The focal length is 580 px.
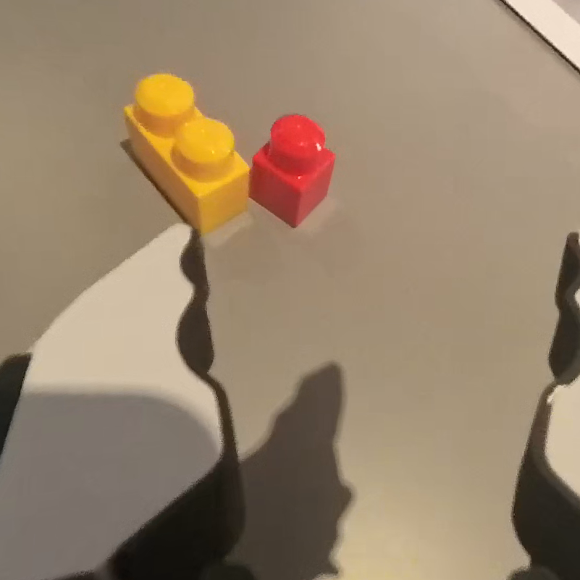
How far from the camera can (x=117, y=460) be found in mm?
77

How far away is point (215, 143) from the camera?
27.9 centimetres

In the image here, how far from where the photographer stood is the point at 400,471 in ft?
0.91

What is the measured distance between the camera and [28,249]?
312 mm

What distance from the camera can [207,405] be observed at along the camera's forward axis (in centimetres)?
8.3

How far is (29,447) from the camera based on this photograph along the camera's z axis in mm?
80
